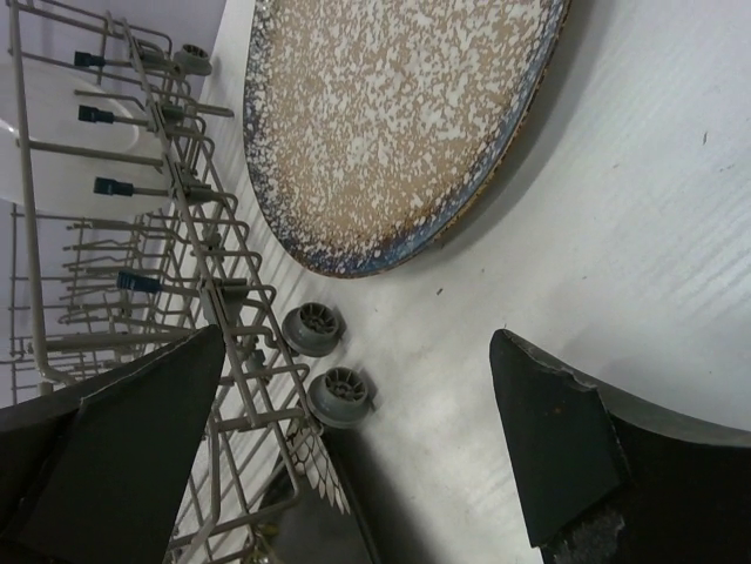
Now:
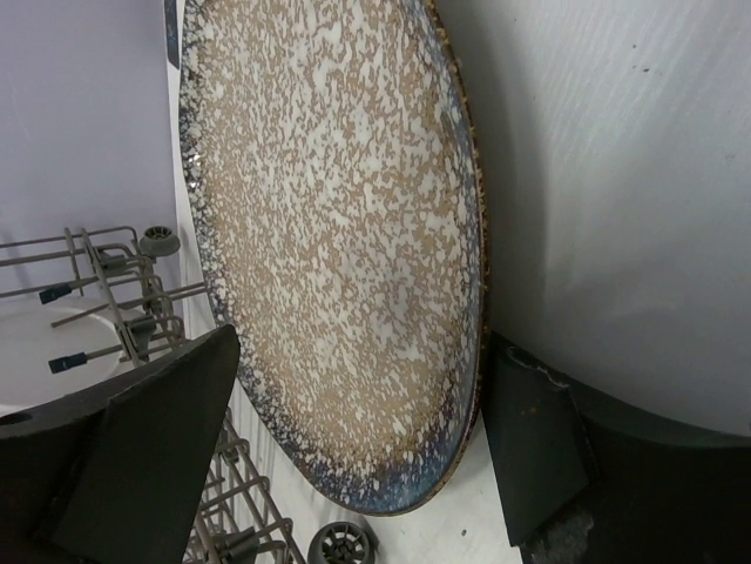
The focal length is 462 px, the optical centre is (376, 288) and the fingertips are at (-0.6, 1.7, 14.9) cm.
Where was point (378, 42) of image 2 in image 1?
out of view
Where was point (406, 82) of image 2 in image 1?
out of view
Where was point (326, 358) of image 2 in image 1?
[358, 155]
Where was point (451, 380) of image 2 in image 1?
[488, 141]
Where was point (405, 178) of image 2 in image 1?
out of view
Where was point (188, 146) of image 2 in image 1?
out of view
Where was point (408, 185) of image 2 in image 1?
out of view
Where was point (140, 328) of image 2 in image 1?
[168, 112]
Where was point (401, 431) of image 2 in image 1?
[418, 205]
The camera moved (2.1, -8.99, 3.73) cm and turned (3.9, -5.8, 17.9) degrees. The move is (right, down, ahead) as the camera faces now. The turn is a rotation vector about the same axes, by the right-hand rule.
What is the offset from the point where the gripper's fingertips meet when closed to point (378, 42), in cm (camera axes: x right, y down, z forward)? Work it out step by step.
Match in image 1: out of view, so can't triangulate
Estimated depth ~ 14.6 cm
Right of the camera = (x - centre x) * depth / focal length = (378 - 376) * 14.6 / 462 = 0.1 cm
Down from the camera = (y - centre y) * depth / focal length = (42 - 288) * 14.6 / 462 = -7.8 cm
From the fingertips = (right, down, depth) - fingertips = (0.1, -7.8, 14.6) - (-0.6, 1.7, 14.9) = (0.7, -9.5, -0.3) cm
Between the fingers? no
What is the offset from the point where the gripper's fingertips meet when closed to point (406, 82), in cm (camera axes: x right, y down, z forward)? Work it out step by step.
Match in image 1: out of view, so can't triangulate
Estimated depth ~ 13.9 cm
Right of the camera = (x - centre x) * depth / focal length = (406 - 376) * 13.9 / 462 = 0.9 cm
Down from the camera = (y - centre y) * depth / focal length = (82 - 288) * 13.9 / 462 = -6.2 cm
From the fingertips = (right, down, depth) - fingertips = (0.9, -6.2, 13.9) - (-0.6, 1.7, 14.9) = (1.5, -7.9, -1.0) cm
Between the fingers? no
